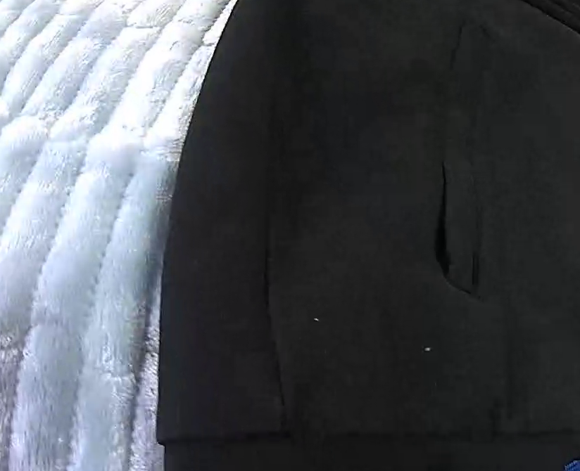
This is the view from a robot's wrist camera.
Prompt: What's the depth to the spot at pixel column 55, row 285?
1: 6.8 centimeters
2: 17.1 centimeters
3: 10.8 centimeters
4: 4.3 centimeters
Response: 3

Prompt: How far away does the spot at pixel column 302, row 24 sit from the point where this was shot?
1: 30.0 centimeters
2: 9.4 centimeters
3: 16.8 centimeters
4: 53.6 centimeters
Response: 3

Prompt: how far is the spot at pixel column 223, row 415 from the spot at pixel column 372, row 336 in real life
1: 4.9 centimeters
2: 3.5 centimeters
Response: 1

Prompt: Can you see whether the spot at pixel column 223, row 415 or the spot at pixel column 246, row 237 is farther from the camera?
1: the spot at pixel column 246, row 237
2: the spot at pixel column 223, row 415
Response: 1

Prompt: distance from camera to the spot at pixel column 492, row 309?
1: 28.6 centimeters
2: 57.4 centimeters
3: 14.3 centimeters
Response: 3

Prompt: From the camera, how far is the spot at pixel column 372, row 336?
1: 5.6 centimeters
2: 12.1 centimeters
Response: 2

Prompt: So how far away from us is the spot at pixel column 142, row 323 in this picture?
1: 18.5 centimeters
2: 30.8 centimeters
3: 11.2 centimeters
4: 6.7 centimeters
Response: 3

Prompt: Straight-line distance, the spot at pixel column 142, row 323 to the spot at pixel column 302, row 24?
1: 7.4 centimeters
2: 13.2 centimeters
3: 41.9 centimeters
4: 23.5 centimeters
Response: 2

